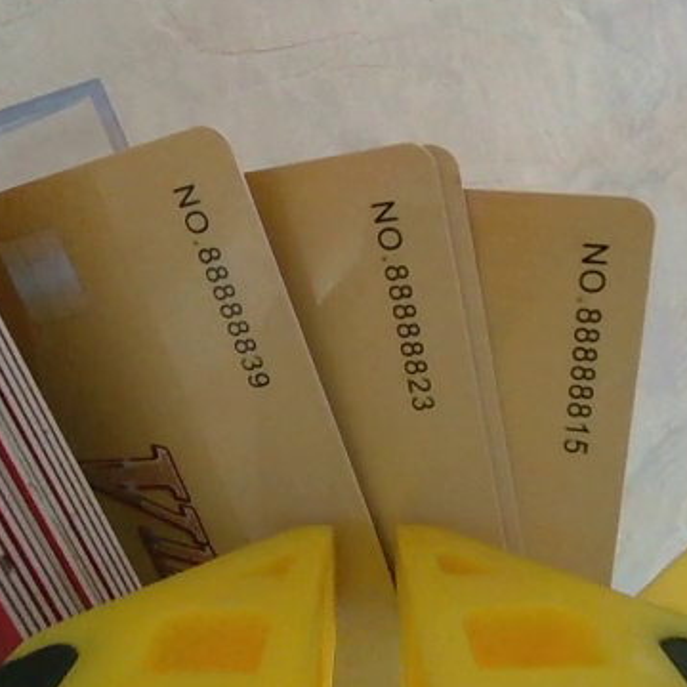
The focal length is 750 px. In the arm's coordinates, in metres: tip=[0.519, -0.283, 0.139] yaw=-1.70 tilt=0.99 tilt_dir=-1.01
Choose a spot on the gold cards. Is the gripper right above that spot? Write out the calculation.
Gold cards: at (235, 374)
Where the gripper would land: (363, 564)
Offset right in the image ≈ -0.016 m
Offset up in the image ≈ 0.024 m
Image right, in the arm's axes = (cos(yaw), sin(yaw)) = (cos(-1.70), sin(-1.70)) = (-0.129, -0.992)
Image up, in the arm's axes = (-sin(yaw), cos(yaw)) = (0.992, -0.129)
Move = offset right × image right + offset up × image up = -0.016 × (-0.129, -0.992) + 0.024 × (0.992, -0.129) = (0.026, 0.013) m
New position = tip + move = (0.519, -0.283) + (0.026, 0.013) = (0.545, -0.270) m
Distance to move = √(0.026² + 0.013²) = 0.029 m
Lined up (within 0.02 m)? 0.029 ≥ 0.02, so no
